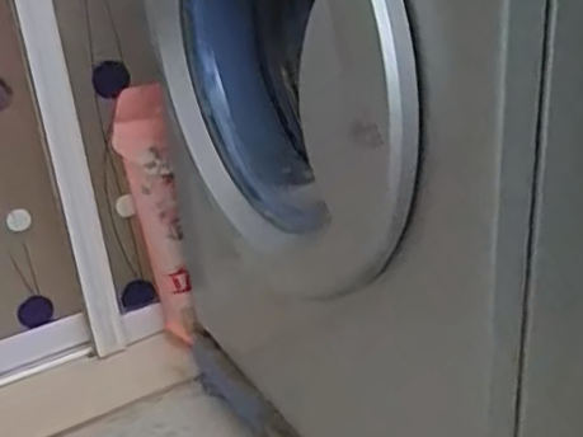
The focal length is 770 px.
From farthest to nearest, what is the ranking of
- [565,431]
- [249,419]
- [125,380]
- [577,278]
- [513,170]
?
[125,380] → [249,419] → [565,431] → [577,278] → [513,170]

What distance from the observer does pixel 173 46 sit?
0.85 m

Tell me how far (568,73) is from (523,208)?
9.3 cm

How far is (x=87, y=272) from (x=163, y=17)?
1.749 feet

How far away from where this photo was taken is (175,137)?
110.8 cm

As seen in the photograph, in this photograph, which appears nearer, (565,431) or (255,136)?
(565,431)

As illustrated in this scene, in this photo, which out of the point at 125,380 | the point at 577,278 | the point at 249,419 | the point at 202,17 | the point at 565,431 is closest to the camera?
the point at 577,278

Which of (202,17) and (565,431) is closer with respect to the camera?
(565,431)

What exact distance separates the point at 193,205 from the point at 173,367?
0.28 m

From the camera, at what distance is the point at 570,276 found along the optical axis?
56.3 cm

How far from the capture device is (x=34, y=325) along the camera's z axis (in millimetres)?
1236

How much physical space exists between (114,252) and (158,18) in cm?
48.2

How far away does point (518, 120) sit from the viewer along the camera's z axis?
1.573 ft

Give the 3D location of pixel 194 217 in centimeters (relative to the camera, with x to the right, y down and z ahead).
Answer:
(-14.4, -0.1, 114.5)

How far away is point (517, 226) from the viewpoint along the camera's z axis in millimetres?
522

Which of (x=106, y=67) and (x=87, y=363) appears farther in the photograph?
(x=87, y=363)

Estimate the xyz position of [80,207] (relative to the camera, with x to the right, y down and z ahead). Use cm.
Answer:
(-33.7, -1.7, 122.5)

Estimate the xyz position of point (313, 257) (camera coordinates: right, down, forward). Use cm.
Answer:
(1.9, 3.4, 68.4)

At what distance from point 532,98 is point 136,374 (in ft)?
2.94

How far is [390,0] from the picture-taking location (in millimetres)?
495

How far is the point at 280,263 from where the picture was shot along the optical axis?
29.16 inches

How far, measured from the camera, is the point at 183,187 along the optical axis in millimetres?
1123
